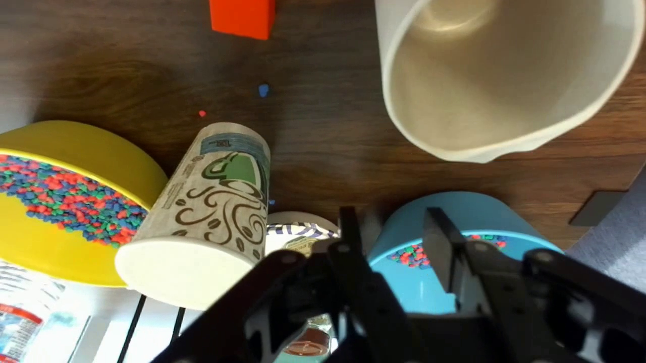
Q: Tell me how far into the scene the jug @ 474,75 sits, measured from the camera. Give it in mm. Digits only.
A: 179
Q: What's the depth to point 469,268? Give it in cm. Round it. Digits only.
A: 11
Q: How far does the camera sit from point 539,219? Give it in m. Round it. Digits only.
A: 0.34
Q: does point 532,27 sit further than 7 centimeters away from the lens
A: Yes
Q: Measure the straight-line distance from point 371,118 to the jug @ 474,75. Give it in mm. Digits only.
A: 94
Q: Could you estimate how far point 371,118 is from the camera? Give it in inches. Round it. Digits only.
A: 10
